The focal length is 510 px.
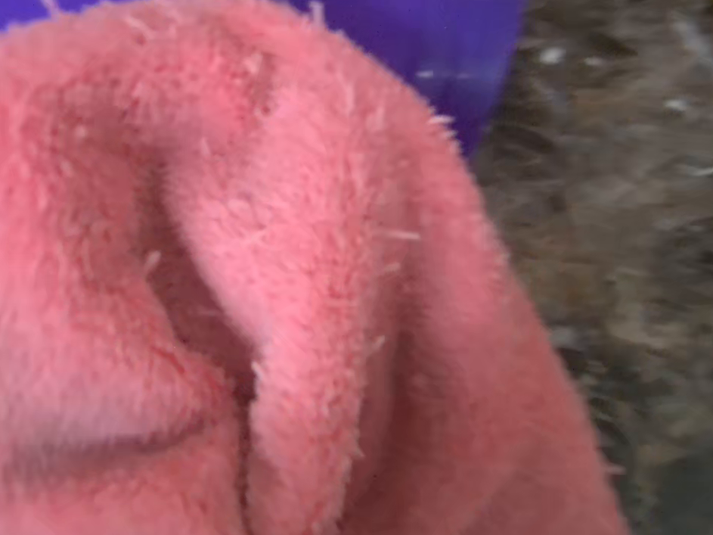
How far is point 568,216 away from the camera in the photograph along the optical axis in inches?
5.32

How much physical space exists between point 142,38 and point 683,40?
0.126 meters

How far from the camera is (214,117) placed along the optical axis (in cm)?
6.9

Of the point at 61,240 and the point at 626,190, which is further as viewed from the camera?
the point at 626,190

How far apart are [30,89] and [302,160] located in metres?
0.038

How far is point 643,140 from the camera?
13.4 cm

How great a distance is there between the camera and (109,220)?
6.4cm

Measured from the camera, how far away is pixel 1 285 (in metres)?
0.057

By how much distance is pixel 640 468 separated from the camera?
136mm

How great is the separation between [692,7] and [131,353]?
143 millimetres

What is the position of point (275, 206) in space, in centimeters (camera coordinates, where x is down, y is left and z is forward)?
(-0.8, 1.2, 7.3)

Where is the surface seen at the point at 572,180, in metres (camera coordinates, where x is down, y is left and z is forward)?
(-0.020, -0.050, 0.135)

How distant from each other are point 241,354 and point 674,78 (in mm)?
119

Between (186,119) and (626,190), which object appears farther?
(626,190)

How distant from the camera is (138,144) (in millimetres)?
66

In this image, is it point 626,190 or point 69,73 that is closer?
point 69,73

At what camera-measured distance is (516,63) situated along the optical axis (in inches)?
5.29

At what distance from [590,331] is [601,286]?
0.010 m

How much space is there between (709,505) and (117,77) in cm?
14.9

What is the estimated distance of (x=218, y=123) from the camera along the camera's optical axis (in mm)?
70

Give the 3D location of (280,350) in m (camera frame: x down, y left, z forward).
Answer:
(0.011, 0.011, 0.075)
